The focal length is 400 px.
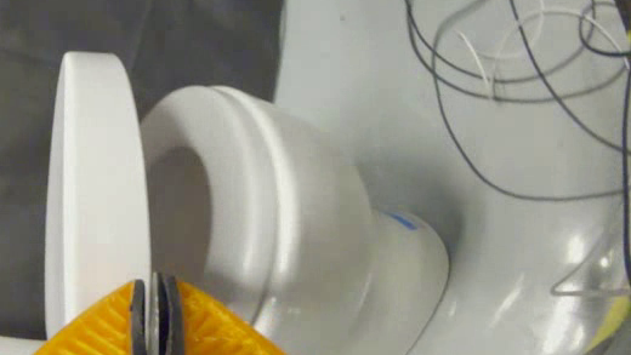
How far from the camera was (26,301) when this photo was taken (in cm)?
55.1

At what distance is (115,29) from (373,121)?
53.7cm

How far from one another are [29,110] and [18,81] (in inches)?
2.58

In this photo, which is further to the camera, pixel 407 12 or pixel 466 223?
pixel 407 12

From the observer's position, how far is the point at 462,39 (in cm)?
52.5

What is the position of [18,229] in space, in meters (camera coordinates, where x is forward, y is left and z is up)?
(0.541, 0.494, -0.122)

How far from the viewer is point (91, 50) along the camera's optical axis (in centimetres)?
62.9

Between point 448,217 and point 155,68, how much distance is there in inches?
25.09

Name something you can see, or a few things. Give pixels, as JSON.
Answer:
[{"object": "toilet lid", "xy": [96, 189]}]

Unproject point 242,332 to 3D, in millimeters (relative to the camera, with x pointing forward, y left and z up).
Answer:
(111, 18, -54)

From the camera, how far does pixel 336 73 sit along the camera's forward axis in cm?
75.5

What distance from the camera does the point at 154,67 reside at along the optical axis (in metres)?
0.738

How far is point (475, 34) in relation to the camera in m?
0.508

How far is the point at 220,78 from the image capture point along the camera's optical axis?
85.9 centimetres

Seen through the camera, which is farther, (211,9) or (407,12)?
(211,9)

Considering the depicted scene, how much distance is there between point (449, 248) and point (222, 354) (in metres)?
0.446

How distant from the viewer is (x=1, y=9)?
48.3 centimetres

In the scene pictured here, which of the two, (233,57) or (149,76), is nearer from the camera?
(149,76)
